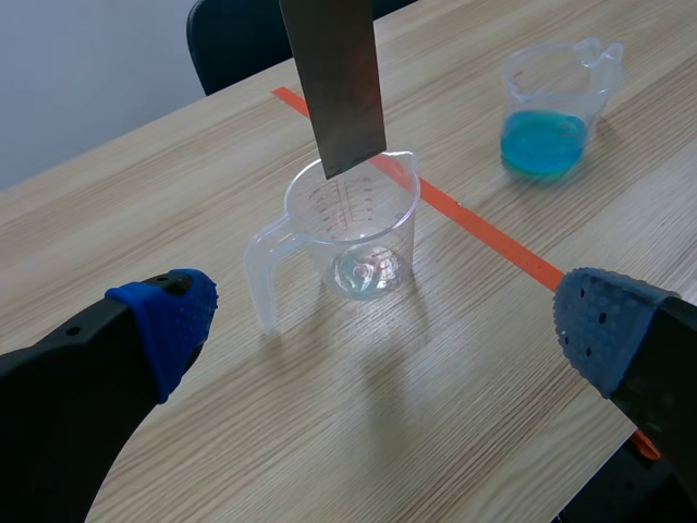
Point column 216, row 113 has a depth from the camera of 551 mm.
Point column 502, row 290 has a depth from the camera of 327 mm.
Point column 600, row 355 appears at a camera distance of 87 mm.
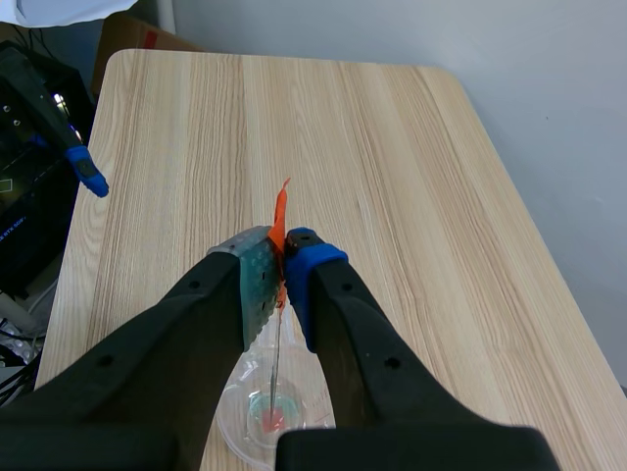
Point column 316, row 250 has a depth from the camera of 109 mm.
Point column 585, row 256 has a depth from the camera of 845 mm.
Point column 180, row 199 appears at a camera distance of 466 mm.
